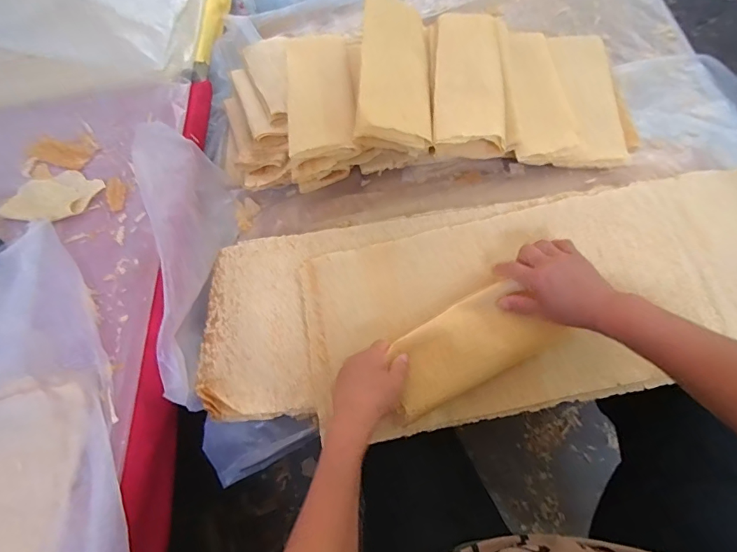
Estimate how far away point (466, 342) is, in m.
0.544
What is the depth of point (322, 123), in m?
0.699
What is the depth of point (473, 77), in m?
0.669
